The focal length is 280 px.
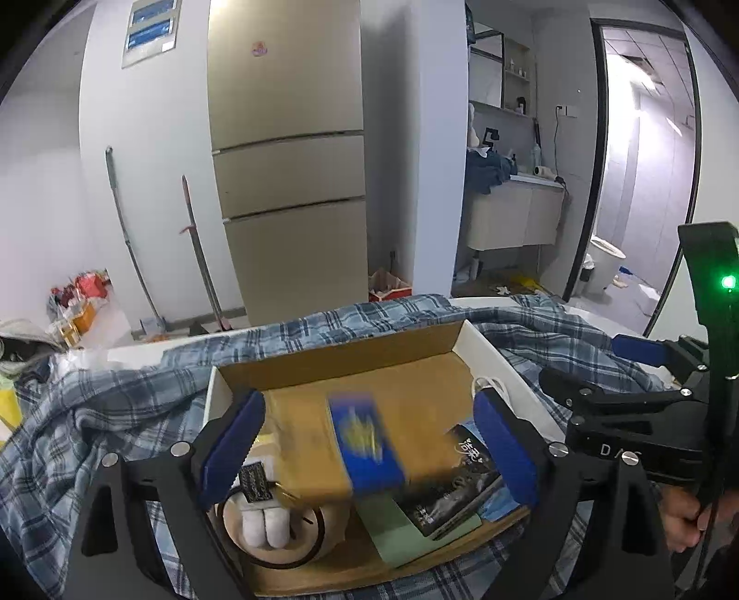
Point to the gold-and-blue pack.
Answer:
(365,443)

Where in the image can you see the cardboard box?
(342, 355)

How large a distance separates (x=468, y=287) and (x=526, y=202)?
2.388ft

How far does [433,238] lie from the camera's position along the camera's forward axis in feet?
4.095

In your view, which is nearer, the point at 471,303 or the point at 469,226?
the point at 471,303

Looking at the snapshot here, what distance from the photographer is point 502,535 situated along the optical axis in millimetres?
132

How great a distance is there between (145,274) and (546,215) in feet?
7.671

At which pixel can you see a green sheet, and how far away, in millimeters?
(397,526), 140 millimeters

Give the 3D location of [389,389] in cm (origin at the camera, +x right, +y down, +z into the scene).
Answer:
(1.8, 7.0, 24.7)

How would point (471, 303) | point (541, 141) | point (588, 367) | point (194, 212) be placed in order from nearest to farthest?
point (588, 367)
point (471, 303)
point (194, 212)
point (541, 141)

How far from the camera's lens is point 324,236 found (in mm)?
1006

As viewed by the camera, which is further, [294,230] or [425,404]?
[294,230]

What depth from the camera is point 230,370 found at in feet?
0.716

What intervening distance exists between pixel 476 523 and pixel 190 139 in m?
1.591

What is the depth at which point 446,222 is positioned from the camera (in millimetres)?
1220

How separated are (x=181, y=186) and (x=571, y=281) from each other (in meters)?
2.471

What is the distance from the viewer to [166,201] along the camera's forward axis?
1.092 meters

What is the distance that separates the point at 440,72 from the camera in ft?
2.664

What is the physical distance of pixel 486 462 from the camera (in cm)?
13.8

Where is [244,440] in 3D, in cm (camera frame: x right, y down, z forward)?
(-4.3, 4.5, 8.4)
